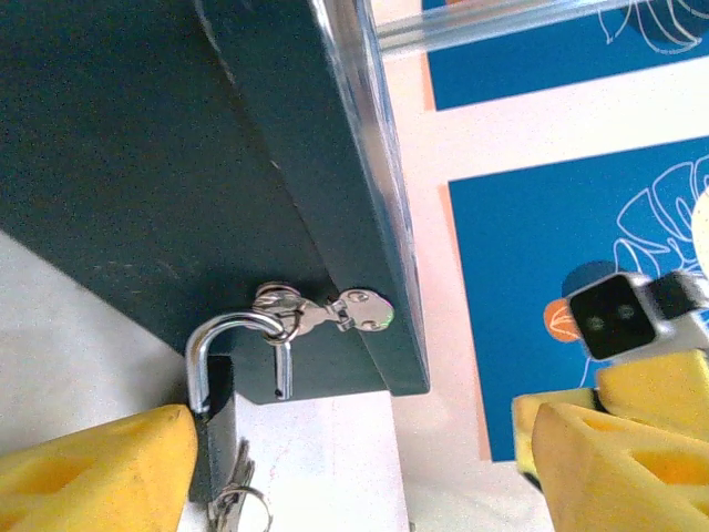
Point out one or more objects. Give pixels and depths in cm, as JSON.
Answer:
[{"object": "key", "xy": [247, 504], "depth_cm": 16.6}, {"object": "padlock", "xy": [221, 399], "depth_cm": 12.9}, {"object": "painted tin", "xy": [167, 165], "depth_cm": 7.7}]

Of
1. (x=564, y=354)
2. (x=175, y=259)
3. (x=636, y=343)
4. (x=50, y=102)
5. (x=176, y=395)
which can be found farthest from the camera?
(x=564, y=354)

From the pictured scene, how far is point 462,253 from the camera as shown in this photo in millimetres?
647

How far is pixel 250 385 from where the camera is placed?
0.167 metres

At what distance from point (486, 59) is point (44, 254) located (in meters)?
0.694

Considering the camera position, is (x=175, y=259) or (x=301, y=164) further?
(x=175, y=259)

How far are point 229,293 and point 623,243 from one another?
0.652 meters

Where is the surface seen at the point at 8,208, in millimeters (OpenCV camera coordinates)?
(-67, -11, 83)

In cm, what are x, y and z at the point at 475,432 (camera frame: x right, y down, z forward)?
(17.4, 24.6, 62.9)

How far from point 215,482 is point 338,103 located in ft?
0.369

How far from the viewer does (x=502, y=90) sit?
65.1 centimetres

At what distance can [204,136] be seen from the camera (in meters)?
0.072

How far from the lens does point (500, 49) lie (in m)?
0.654

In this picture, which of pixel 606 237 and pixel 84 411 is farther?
pixel 606 237

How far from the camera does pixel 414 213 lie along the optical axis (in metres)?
0.661

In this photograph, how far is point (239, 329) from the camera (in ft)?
0.419

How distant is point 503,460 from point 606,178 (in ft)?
1.415

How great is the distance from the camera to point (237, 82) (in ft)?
0.199
